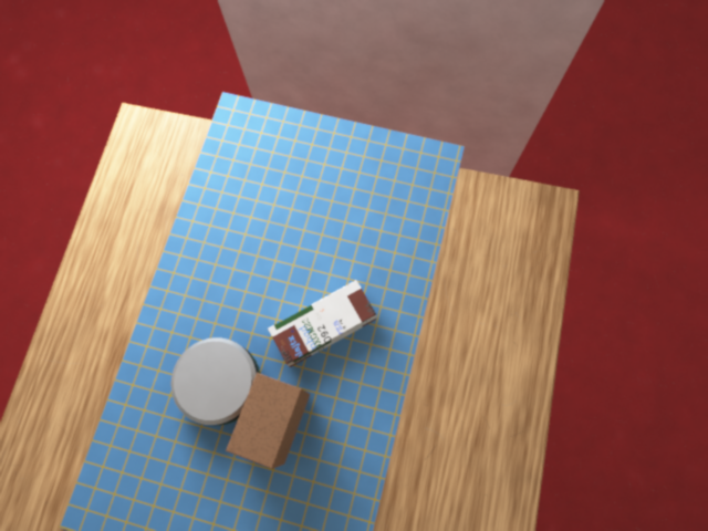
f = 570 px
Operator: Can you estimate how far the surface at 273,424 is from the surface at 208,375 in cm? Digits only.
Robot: 10
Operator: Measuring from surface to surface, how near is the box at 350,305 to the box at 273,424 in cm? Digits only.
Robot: 2
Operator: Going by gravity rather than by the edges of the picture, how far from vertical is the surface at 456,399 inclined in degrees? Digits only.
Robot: 90
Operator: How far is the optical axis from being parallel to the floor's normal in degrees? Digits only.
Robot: 16
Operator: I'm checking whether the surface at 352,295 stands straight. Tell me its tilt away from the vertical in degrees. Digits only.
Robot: 90
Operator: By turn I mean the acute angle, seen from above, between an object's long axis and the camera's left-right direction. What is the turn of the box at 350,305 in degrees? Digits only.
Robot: 29
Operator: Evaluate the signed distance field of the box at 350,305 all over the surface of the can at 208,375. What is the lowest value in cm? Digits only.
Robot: 3
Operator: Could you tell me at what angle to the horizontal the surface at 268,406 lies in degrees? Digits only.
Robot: 0
